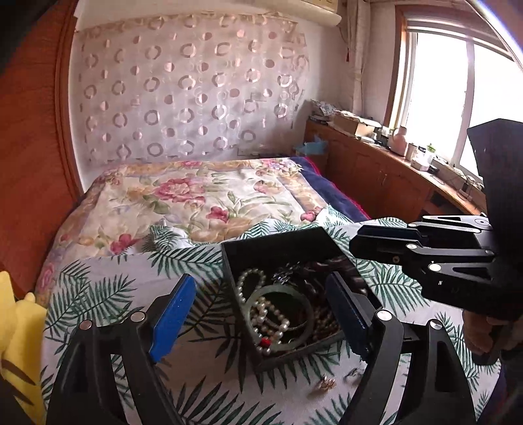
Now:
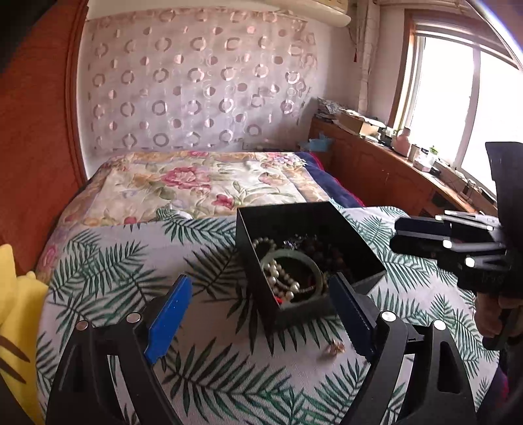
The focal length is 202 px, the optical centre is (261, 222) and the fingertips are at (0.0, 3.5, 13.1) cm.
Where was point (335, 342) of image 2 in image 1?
[326, 378]
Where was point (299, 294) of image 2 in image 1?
[288, 332]
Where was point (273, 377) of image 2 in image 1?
[263, 414]
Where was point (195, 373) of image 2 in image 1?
[188, 410]
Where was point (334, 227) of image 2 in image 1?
[327, 255]
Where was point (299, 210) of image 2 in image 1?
[287, 239]
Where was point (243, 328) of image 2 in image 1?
[233, 367]
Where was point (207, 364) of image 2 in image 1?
[198, 402]
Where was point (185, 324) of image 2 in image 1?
[174, 362]
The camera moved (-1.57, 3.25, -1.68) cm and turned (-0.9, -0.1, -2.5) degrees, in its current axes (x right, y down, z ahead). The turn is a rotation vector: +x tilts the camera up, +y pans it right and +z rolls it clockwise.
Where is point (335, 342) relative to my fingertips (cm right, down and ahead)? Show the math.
In image 1: (326, 378)
Lens distortion: too large to triangulate
Depth by eye ≈ 16.4 cm
Right of the camera ≈ 7.4 cm
Down from the camera ≈ 11.8 cm
From the fingertips = (right, down, depth) - fingertips = (7.4, 11.8, 16.4) - (0.0, 3.5, 13.1) = (7.4, 8.3, 3.3) cm
Would the fingertips close on that exact spot? no
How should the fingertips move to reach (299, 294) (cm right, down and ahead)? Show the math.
In image 1: (288, 332)
Lens distortion: too large to triangulate
Depth by eye ≈ 19.5 cm
Right of the camera ≈ 3.9 cm
Down from the camera ≈ 7.3 cm
From the fingertips = (right, down, depth) - fingertips = (3.9, 7.3, 19.5) - (0.0, 3.5, 13.1) = (3.9, 3.8, 6.4) cm
Would the fingertips close on that exact spot? no
